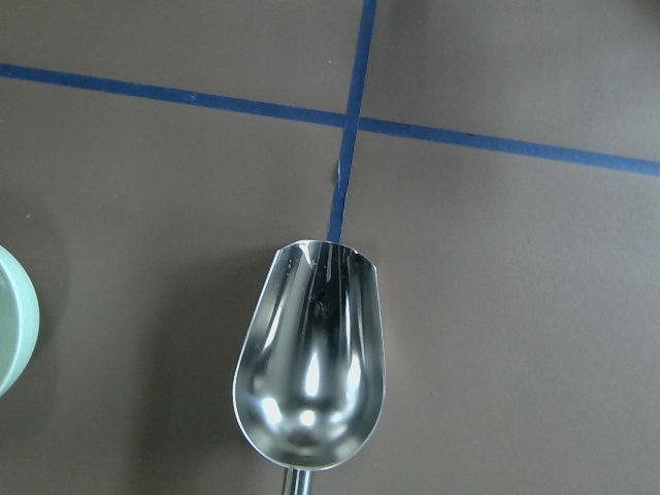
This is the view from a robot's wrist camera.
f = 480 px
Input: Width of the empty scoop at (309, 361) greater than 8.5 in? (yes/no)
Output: no
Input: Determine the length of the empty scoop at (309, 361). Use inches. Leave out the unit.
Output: 5.9
